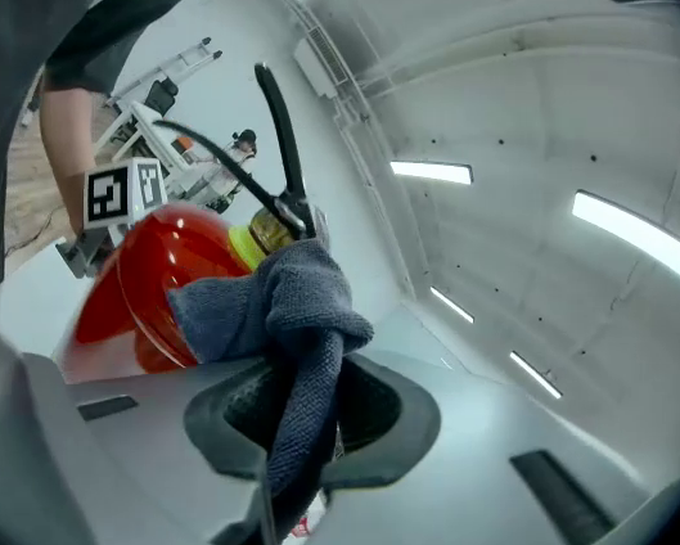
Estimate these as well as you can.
the point at (354,189) observed depth = 372 centimetres
the point at (324,143) camera depth = 305 centimetres
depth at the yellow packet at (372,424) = not in view
